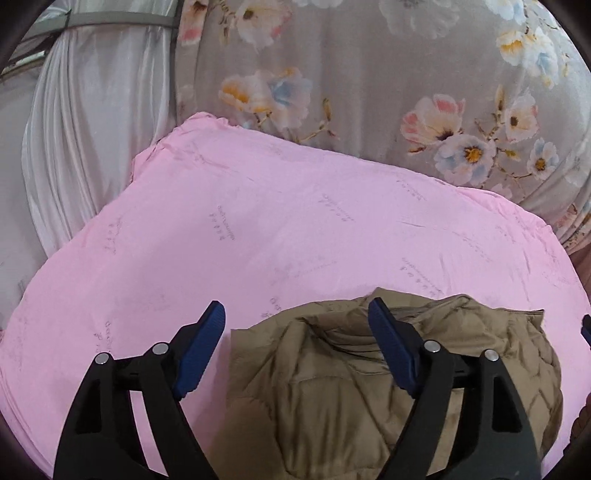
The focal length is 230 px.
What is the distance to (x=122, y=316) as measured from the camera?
21.5 cm

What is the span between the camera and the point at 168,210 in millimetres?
382

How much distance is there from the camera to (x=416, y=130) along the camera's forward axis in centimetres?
52.3

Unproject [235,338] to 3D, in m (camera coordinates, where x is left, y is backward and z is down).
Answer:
(0.057, -0.198, 0.094)

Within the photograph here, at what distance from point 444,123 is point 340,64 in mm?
327

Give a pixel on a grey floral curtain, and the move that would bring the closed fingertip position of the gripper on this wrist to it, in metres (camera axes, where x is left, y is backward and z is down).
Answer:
(369, 66), offset (-0.184, -0.293, -0.466)

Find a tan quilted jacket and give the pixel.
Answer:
(332, 387)

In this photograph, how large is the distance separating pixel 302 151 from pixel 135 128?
0.460 m

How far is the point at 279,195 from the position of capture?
0.456 m

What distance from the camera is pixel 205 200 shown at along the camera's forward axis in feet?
1.355

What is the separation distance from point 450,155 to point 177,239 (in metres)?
0.742

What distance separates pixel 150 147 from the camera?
0.480 meters

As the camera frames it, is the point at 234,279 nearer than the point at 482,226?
Yes

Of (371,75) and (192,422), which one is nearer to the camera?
(192,422)

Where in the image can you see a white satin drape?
[85, 129]

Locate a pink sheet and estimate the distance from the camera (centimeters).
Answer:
(240, 236), 35.8 centimeters

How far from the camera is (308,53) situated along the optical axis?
0.435 metres

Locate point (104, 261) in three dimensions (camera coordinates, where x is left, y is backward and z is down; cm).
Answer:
(30.8, -27.1, 3.5)

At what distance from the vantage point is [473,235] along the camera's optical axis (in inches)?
16.95

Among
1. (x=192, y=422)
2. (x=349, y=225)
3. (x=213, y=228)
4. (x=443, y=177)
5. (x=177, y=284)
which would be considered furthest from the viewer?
(x=443, y=177)

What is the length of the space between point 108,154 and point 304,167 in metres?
0.478
